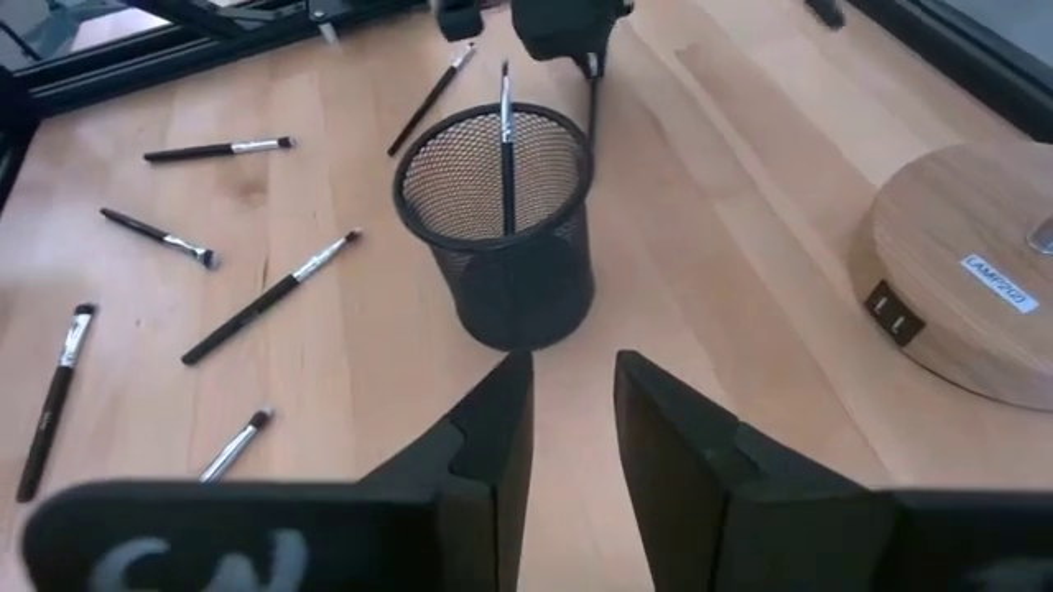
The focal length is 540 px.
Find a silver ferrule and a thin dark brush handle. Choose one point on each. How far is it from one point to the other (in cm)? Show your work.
Silver ferrule: pixel (78, 329), depth ≈ 35.2 cm
Thin dark brush handle: pixel (269, 298), depth ≈ 34.0 cm
Difference across the image ≈ 13.5 cm
Depth difference = 35.2 − 34.0 = 1.2 cm
Total distance = √(difference across the image² + depth difference²) = √(13.5² + 1.2²) = 13.6 cm
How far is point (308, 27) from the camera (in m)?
0.527
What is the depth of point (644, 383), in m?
0.090
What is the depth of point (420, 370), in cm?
29.9
